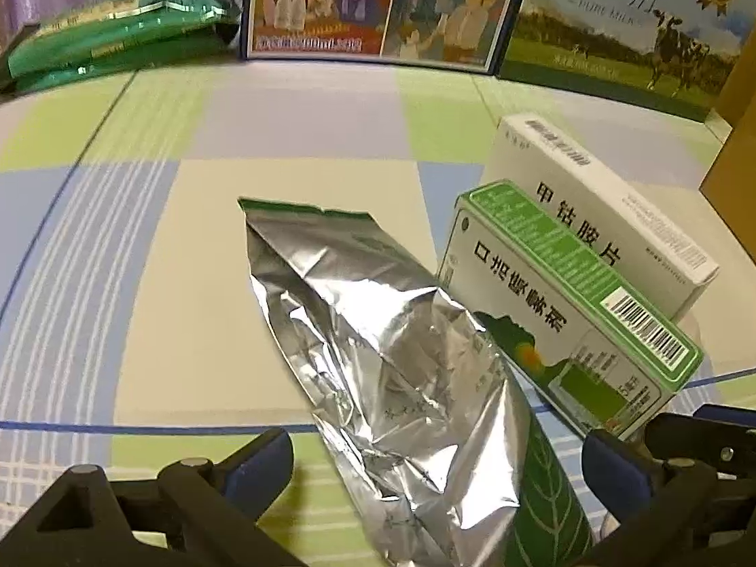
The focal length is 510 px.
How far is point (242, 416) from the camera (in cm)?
17.8
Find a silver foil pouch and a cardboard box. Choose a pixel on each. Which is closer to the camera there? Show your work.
Silver foil pouch: pixel (452, 473), depth ≈ 14.3 cm
Cardboard box: pixel (577, 329), depth ≈ 18.5 cm
Comparison: 14.3 < 18.5
Closer to the camera: silver foil pouch
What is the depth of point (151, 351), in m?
0.184
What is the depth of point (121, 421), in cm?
16.2
